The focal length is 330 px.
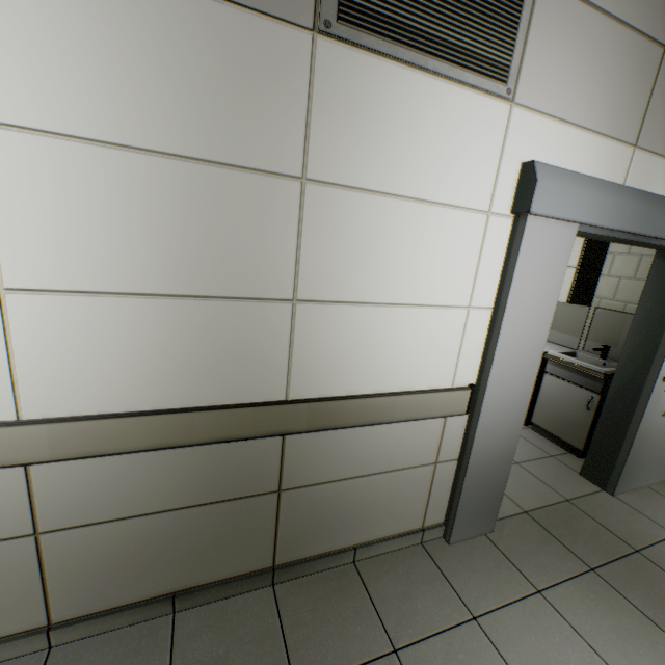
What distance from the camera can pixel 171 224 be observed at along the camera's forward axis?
1.23m

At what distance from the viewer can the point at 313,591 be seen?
6.07 ft

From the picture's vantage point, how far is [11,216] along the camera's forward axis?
106 cm

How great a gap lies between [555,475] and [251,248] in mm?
3446

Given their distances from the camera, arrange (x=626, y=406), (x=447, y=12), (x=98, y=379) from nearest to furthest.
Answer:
(x=98, y=379) < (x=447, y=12) < (x=626, y=406)

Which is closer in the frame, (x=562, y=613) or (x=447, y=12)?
(x=447, y=12)

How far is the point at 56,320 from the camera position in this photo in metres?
1.18

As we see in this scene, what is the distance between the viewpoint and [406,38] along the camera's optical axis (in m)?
1.33

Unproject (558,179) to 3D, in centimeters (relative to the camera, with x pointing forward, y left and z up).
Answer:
(167, -114, 77)

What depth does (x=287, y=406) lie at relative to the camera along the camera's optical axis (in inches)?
61.0

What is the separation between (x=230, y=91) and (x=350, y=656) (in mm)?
2463

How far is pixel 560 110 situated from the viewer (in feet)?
5.60

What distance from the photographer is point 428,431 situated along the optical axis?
2.00 meters

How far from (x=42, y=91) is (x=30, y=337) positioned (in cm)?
78

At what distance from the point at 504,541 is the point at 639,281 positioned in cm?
299

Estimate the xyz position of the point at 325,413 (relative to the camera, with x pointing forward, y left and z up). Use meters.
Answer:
(1.63, 0.03, -0.40)

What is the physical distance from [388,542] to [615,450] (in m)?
2.27

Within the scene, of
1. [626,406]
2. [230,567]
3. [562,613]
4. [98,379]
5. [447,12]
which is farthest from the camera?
[626,406]

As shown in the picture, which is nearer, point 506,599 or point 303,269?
point 303,269

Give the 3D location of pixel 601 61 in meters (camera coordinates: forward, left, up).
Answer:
(1.71, -1.38, 1.40)

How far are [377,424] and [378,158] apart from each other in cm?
129

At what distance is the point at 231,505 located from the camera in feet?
5.41

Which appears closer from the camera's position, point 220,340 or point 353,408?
point 220,340
